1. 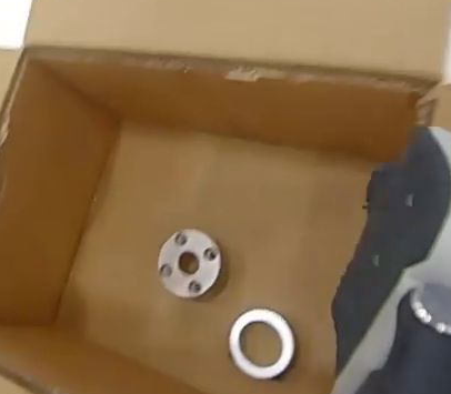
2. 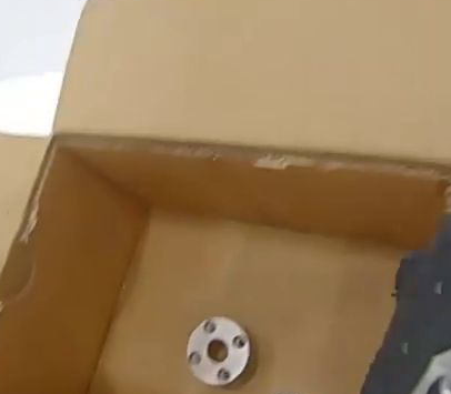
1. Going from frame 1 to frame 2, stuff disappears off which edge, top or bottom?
bottom
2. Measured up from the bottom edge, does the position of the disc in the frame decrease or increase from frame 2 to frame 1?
increase
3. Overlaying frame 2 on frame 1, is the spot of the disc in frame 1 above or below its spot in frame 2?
above
